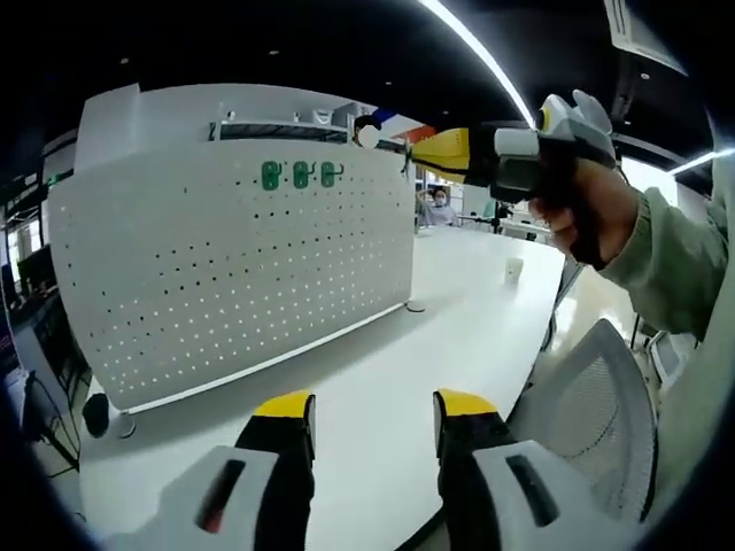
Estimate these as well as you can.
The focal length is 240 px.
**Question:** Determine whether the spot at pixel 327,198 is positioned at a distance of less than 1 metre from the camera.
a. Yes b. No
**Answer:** a.

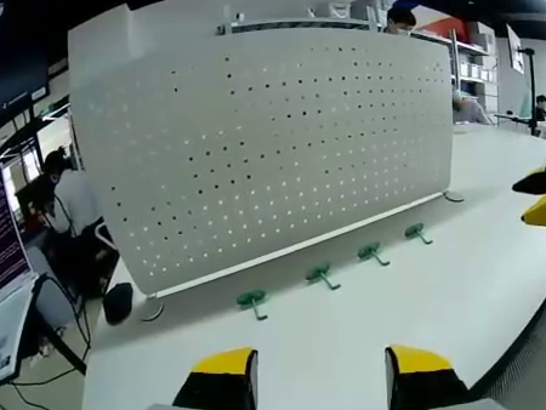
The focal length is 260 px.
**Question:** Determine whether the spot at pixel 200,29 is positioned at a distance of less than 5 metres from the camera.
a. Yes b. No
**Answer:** a.

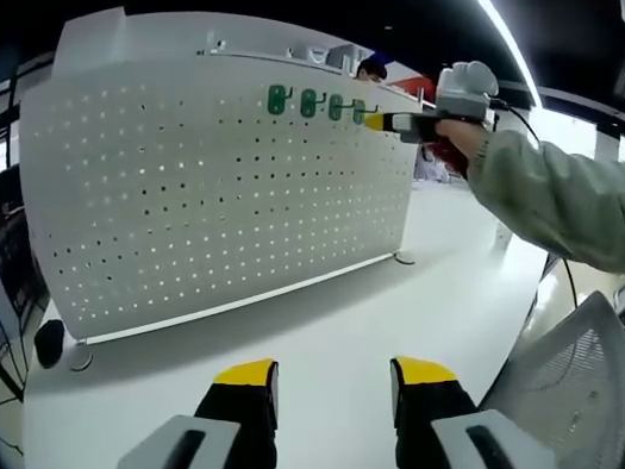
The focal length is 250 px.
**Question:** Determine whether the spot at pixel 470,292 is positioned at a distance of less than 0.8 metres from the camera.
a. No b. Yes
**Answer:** b.

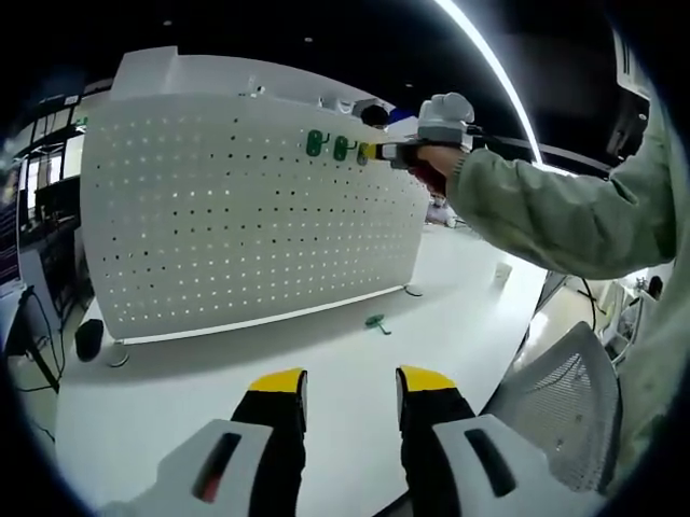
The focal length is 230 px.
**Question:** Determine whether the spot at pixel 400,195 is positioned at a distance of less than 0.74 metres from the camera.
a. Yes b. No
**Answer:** a.

